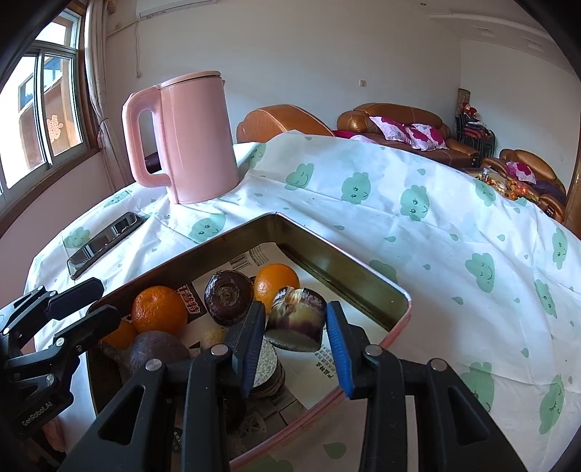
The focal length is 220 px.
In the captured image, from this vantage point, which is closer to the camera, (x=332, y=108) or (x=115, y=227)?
(x=115, y=227)

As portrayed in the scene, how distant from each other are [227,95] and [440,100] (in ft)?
11.048

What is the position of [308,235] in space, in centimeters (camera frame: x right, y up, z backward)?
(1.2, 1.2, -18.2)

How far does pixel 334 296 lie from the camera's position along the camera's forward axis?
0.179 meters

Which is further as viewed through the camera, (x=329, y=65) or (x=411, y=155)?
(x=329, y=65)

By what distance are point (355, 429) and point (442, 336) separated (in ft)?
0.326

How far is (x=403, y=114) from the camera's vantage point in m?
2.230

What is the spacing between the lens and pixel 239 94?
5.847ft

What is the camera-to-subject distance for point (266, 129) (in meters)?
1.223

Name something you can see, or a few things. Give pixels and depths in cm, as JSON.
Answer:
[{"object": "orange", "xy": [158, 309], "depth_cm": 13.3}, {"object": "black phone", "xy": [105, 243], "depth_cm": 25.3}, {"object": "pink kettle", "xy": [186, 141], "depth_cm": 28.1}, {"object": "metal tin", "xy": [349, 268], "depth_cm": 15.9}]

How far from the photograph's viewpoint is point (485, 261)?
0.642ft

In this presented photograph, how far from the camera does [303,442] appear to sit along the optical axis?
0.312ft

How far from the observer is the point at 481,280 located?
177 millimetres

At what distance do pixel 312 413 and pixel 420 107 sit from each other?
12.562 ft

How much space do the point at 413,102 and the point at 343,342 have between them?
144.08 inches

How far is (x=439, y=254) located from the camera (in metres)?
0.212

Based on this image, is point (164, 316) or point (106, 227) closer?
point (164, 316)

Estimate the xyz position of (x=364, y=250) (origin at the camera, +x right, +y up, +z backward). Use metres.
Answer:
(0.074, 0.000, -0.224)
